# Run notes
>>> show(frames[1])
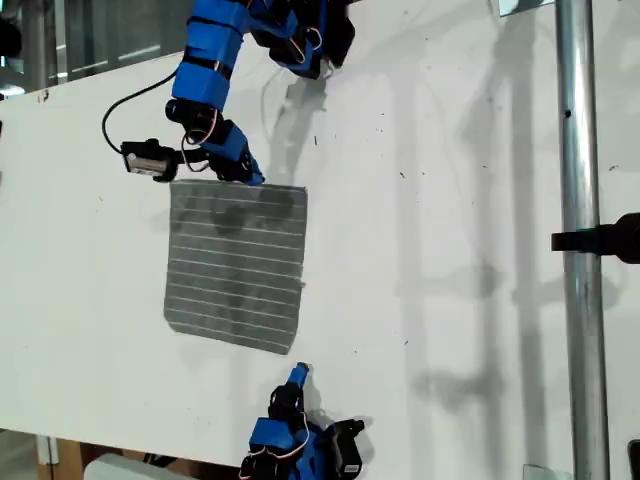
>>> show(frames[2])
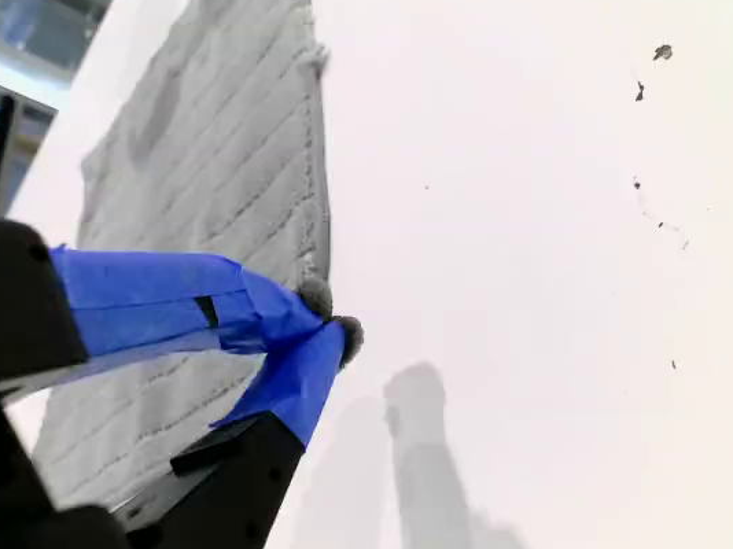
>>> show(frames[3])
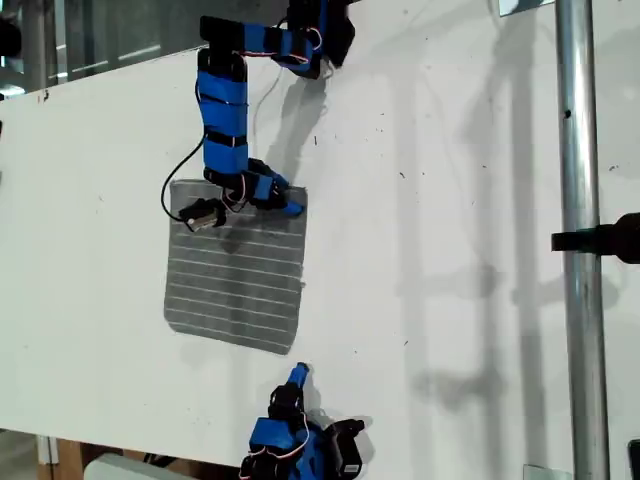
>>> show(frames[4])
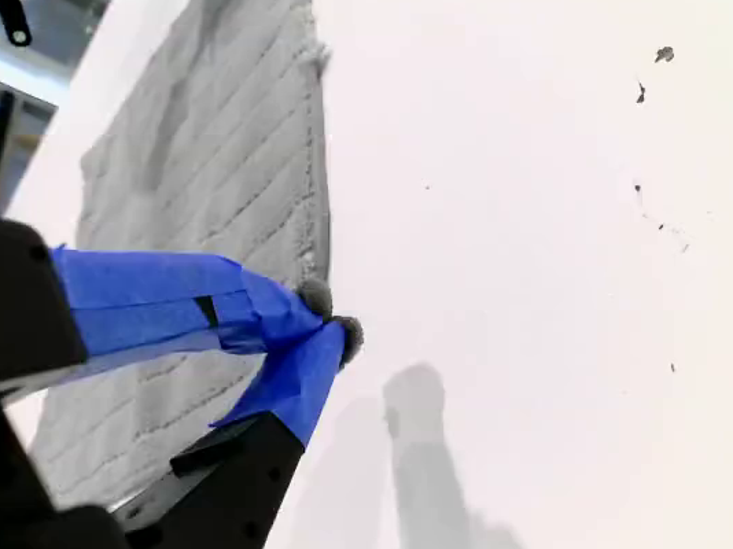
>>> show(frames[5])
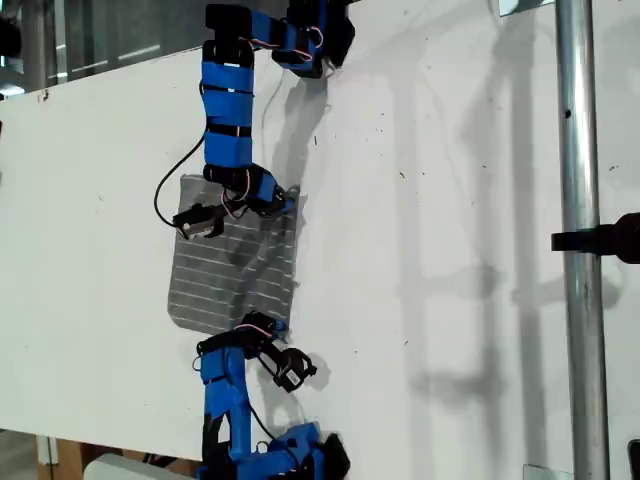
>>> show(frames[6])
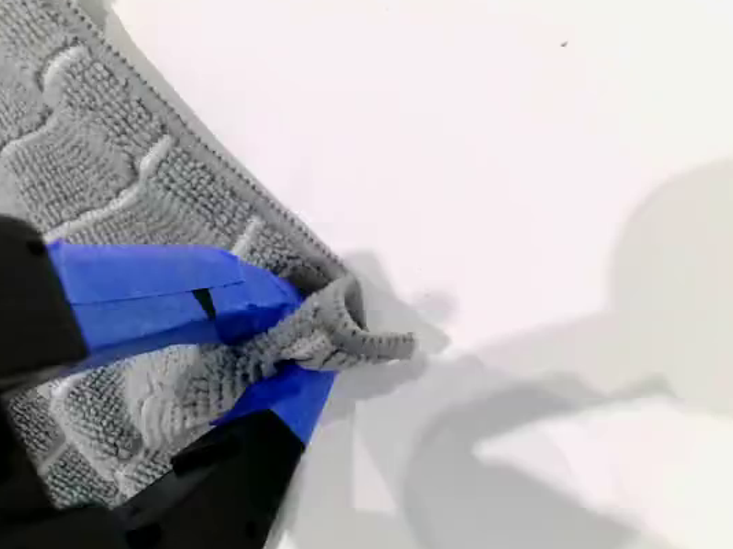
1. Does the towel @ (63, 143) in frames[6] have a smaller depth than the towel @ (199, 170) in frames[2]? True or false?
True
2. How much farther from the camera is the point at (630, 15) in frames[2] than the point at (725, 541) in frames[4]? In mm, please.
39mm
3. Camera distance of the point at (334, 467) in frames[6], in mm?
162mm
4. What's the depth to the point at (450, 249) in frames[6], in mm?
138mm
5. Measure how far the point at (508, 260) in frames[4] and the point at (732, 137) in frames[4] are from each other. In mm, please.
52mm
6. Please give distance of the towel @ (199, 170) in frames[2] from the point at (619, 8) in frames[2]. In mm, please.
229mm
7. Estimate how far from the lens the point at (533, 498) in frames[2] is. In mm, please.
127mm
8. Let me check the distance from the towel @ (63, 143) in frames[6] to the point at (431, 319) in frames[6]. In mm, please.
102mm
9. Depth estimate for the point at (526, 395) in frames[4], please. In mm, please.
134mm
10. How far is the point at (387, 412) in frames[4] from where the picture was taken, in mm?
165mm
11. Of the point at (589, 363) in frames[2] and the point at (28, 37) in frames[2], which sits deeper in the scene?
The point at (28, 37) in frames[2]
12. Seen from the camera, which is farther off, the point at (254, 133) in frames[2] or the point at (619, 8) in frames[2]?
The point at (254, 133) in frames[2]
